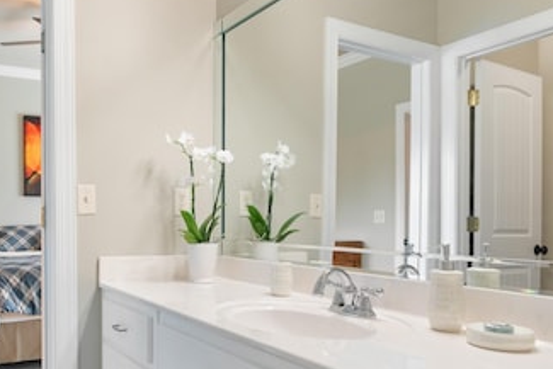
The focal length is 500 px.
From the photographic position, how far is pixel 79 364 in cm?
184

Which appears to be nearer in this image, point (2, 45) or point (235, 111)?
point (235, 111)

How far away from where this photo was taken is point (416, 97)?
1.57 metres

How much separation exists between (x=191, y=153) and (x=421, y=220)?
1.03 meters

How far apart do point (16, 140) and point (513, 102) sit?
472cm

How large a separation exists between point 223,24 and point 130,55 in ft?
1.52

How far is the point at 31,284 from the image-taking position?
3.22 meters

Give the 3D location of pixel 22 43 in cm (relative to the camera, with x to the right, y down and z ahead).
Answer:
(-200, -112, 375)

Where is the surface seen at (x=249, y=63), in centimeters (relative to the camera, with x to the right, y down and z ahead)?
(-13, -51, 223)

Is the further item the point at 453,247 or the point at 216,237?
the point at 216,237

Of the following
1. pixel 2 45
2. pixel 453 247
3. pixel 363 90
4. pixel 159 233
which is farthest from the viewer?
pixel 2 45

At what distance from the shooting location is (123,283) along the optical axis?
6.34 feet

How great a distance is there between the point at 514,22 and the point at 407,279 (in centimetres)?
69

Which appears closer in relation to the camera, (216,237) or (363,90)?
(363,90)

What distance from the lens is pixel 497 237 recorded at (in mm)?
1357

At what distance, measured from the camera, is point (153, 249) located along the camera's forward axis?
2.10 m

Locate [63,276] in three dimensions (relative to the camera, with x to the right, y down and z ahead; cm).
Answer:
(-83, 36, 182)

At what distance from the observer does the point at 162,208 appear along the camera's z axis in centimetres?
213

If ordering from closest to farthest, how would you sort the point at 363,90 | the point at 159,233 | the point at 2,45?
the point at 363,90 < the point at 159,233 < the point at 2,45

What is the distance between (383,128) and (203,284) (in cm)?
89

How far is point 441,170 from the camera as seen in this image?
1486 mm

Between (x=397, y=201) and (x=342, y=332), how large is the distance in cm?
46

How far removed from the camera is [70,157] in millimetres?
1871
